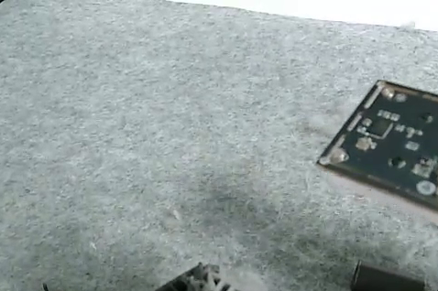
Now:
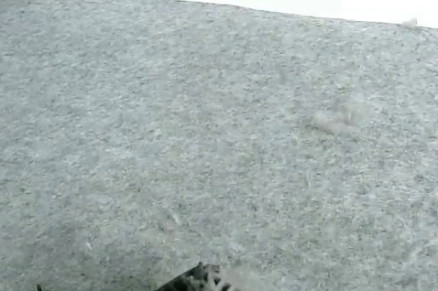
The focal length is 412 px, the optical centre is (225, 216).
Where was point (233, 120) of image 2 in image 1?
[233, 122]
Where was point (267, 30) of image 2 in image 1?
[267, 33]
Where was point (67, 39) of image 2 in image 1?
[70, 41]
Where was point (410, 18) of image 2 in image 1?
[409, 21]
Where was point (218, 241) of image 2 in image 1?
[220, 241]
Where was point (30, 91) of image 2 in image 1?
[34, 92]
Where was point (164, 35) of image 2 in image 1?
[166, 37]
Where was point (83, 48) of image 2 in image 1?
[86, 50]
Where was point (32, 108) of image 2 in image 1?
[36, 110]
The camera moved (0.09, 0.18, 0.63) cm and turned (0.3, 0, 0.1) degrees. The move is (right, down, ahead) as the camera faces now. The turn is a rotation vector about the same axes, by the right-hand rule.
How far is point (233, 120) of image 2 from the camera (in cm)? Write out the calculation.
In image 1: (233, 122)
Lens distortion: small
Corrected for the turn = (233, 122) rotated by (-0.3, 0, -0.1) degrees = (233, 124)
Disparity in y = 124 - 120 = 4 px, too small to triangulate
Depth by eye ≈ 31.8 cm
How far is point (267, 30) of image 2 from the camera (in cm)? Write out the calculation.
In image 1: (267, 33)
Lens distortion: small
Corrected for the turn = (267, 33) rotated by (-0.3, 0, -0.1) degrees = (267, 36)
Disparity in y = 36 - 30 = 6 px, too small to triangulate
Depth by eye ≈ 40.2 cm
